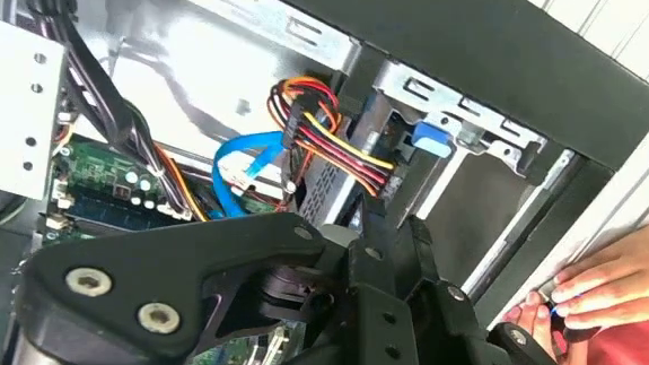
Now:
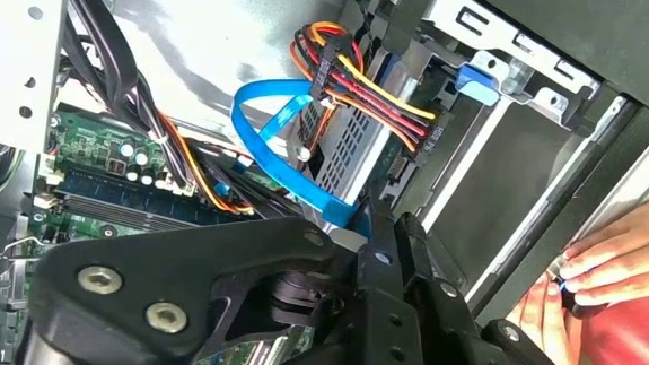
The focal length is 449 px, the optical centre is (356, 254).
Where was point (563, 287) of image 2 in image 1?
[554, 311]
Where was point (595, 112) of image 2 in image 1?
[544, 164]
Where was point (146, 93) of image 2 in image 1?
[144, 132]
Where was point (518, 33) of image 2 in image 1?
[463, 98]
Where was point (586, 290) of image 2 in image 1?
[575, 315]
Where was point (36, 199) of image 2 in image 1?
[49, 220]
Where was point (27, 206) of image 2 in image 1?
[42, 225]
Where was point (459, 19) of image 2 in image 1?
[407, 87]
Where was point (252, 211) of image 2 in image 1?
hidden
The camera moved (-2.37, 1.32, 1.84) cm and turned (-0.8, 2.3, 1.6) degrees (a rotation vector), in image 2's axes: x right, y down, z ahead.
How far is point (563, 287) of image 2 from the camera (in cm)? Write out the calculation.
Match in image 1: (554, 311)
Lens distortion: small
With the camera's turn undone = (554, 311) rotated by (0.8, -2.3, -1.6) degrees = (534, 299)
Parallax in x = 534 − 563 = -29 px
Pixels from centre = 534 − 356 = 178 px
Depth = (focal length × move right − pixels from centre × move ahead) / parallax = (449 × (-2.37) − 178 × 1.84) / (-29) = (-1064.13 − 327.52) / (-29) = -1391.65 / (-29) = 48.0 cm
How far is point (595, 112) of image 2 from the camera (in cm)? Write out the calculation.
Match in image 1: (544, 164)
Lens distortion: small
With the camera's turn undone = (544, 164) rotated by (0.8, -2.3, -1.6) degrees = (521, 154)
Parallax in x = 521 − 595 = -74 px
Pixels from centre = 521 − 356 = 165 px
Depth = (focal length × move right − pixels from centre × move ahead) / parallax = (449 × (-2.37) − 165 × 1.84) / (-74) = (-1064.13 − 303.6) / (-74) = -1367.73 / (-74) = 18.5 cm
